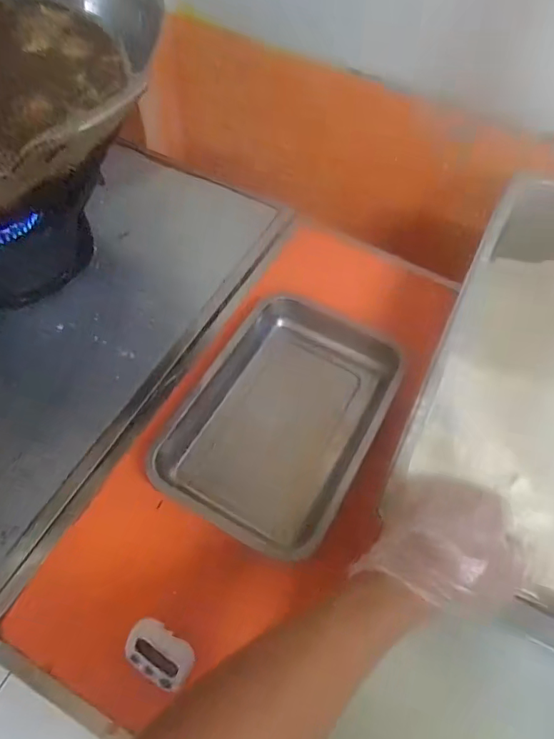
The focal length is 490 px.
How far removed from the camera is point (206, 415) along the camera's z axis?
1.977ft

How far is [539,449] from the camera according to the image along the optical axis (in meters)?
0.571

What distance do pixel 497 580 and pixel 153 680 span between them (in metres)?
0.327

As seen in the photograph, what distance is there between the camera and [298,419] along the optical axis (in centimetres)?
58.2

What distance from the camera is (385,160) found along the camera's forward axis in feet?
2.798

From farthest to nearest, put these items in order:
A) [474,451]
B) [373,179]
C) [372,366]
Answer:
[373,179] → [372,366] → [474,451]

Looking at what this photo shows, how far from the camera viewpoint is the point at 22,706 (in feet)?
3.981

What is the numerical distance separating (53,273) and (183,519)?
0.387 metres

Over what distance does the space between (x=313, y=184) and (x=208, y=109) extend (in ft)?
0.796

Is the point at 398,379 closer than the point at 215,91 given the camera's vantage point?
Yes

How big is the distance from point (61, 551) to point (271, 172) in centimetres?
76.5

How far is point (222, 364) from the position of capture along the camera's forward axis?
623 mm

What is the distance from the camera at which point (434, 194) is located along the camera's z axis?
0.825 metres

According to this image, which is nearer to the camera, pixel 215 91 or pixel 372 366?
pixel 372 366

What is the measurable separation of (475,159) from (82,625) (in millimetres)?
838

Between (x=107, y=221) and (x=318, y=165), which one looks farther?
(x=318, y=165)

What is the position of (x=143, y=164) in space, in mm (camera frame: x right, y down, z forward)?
(-208, -319, 757)

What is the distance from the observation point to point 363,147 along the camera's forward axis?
86.2 centimetres

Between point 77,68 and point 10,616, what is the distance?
0.601 meters

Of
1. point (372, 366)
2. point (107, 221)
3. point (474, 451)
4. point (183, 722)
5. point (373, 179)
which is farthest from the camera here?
point (373, 179)

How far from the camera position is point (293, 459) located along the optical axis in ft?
1.875

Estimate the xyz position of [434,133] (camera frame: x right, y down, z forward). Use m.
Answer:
(0.255, -0.382, 0.789)

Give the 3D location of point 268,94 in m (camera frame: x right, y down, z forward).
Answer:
(-0.016, -0.495, 0.879)
